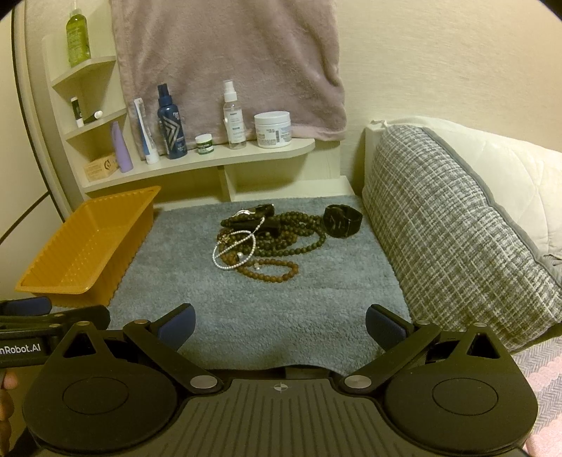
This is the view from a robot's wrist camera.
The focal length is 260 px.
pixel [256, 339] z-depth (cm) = 27.0
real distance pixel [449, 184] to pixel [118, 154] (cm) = 58.3
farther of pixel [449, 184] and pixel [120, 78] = pixel [120, 78]
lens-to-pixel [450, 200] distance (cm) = 26.0
